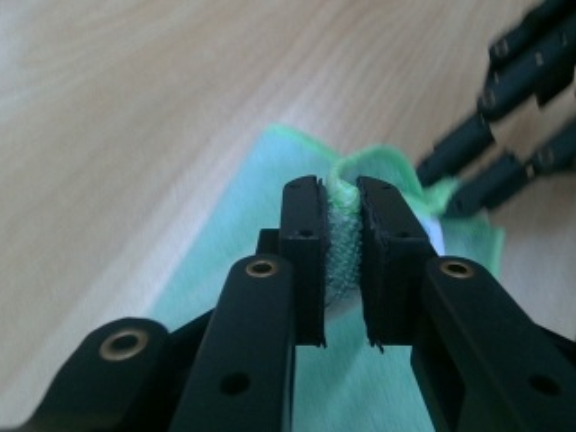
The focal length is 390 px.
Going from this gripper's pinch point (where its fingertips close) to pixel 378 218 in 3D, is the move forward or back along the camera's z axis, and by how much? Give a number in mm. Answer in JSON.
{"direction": "back", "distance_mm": 21}

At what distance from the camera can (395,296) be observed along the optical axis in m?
0.083

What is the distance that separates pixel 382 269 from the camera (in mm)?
82

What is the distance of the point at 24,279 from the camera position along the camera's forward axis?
0.163m

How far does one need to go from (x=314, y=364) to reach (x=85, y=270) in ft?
0.335

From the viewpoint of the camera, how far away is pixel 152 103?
8.07 inches

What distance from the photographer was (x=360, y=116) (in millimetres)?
218

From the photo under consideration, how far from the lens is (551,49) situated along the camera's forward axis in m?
0.155

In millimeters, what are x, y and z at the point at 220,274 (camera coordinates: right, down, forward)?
(-29, 25, 169)

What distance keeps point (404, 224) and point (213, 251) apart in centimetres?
10.7

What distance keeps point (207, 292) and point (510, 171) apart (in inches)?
5.27

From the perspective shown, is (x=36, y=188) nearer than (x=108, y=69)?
Yes

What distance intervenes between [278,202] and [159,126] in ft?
0.237

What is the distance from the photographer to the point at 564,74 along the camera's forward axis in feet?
0.536

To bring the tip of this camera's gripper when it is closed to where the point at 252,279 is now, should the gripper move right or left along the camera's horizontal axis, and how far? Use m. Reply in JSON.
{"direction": "left", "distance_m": 0.023}

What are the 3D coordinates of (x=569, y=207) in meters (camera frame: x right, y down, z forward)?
(0.155, -0.004, 0.205)

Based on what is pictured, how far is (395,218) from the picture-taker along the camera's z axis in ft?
0.292

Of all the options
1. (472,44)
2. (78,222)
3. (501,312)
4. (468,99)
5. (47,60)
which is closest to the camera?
(501,312)

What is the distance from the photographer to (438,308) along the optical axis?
6.8 centimetres

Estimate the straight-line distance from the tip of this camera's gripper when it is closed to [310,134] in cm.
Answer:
10.8

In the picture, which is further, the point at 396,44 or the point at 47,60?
the point at 396,44

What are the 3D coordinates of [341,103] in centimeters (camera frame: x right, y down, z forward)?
(3.0, -6.4, 22.0)

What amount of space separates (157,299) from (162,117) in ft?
0.305

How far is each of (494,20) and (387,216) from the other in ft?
0.838

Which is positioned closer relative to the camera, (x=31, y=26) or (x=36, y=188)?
(x=36, y=188)

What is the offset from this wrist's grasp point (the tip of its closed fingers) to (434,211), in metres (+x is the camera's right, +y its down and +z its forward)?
(0.047, -0.004, 0.056)

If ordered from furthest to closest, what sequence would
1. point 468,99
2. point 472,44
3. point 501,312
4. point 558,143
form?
point 472,44, point 468,99, point 558,143, point 501,312
